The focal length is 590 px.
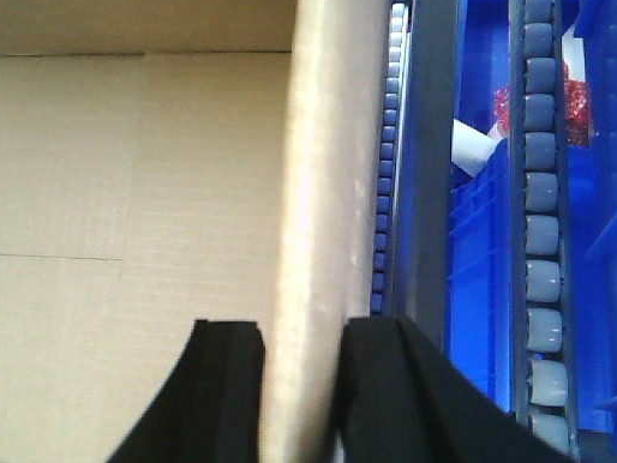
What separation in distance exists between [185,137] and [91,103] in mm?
65

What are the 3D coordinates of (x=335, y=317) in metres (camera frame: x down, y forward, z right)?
(0.015, 0.105, 0.005)

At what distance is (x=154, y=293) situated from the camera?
327mm

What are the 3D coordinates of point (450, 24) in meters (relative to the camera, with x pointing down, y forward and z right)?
(-0.164, 0.463, 0.112)

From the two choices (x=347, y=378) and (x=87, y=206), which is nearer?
(x=347, y=378)

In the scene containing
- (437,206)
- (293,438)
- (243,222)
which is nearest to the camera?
(293,438)

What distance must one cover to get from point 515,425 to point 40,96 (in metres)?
0.353

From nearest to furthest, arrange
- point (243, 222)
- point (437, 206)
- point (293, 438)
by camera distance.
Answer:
point (293, 438) < point (243, 222) < point (437, 206)

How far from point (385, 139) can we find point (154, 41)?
0.249 metres

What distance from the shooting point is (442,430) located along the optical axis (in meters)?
0.082

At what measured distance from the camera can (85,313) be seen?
33.1 centimetres

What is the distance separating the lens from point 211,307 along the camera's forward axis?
0.321m

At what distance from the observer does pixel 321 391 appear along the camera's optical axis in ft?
0.324

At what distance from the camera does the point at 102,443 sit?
12.56 inches

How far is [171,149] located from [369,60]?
0.236 metres

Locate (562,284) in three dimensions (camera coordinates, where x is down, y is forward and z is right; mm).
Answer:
(38, 438, 183)

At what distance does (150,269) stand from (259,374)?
9.55 inches

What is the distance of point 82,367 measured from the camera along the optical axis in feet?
1.069

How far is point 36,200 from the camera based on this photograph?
34.9 cm

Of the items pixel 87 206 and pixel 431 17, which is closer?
pixel 87 206

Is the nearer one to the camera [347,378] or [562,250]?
[347,378]

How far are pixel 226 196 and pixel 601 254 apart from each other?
25.0 centimetres

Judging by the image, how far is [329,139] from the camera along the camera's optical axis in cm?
9.7
